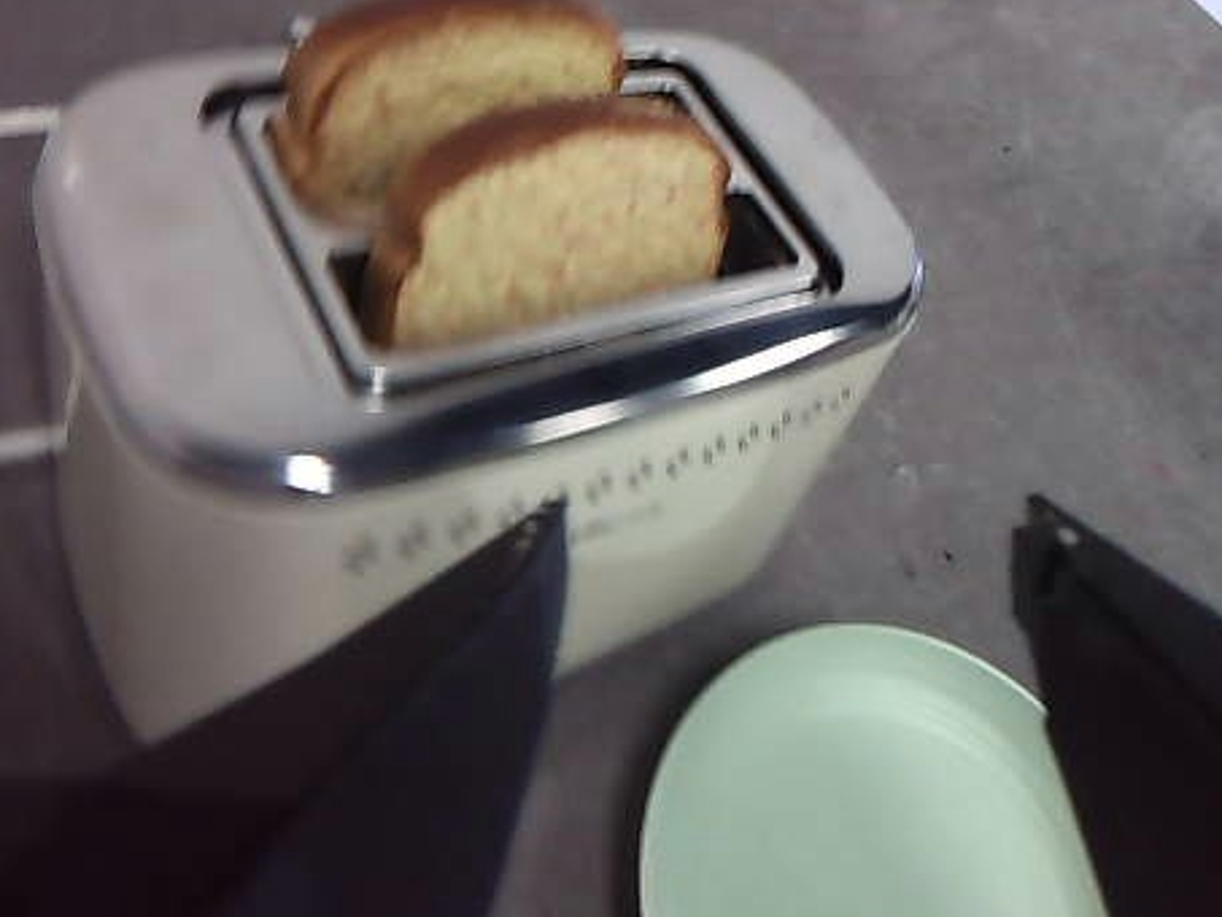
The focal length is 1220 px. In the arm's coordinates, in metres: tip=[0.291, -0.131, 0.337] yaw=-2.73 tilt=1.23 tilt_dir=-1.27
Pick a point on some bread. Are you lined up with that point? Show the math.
Bread: at (562, 214)
Spot straight below the gripper: below the image
Error right in the image ~ -0.030 m
Error up in the image ~ 0.189 m
Image right, in the arm's axes = (cos(yaw), sin(yaw)) = (cos(-2.73), sin(-2.73)) = (-0.916, -0.400)
Image up, in the arm's axes = (-sin(yaw), cos(yaw)) = (0.400, -0.916)
Move = error right * image right + error up * image up = -0.030 * (-0.916, -0.400) + 0.189 * (0.400, -0.916) = (0.103, -0.161) m
New position = tip + move = (0.291, -0.131) + (0.103, -0.161) = (0.394, -0.292) m
Distance to move = sqrt(0.103**2 + (-0.161)**2) = 0.191 m
Lined up (within 0.02 m)? 0.191 >= 0.02, so no
